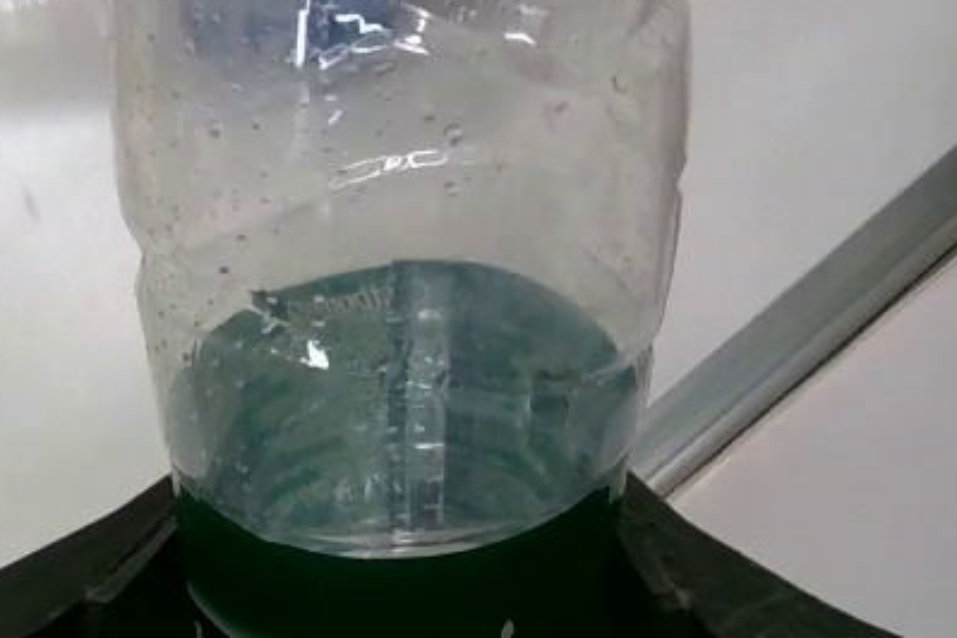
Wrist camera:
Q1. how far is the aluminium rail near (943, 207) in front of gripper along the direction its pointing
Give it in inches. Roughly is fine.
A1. About 9 in along the axis.

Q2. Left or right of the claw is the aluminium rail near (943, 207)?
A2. Should be right.

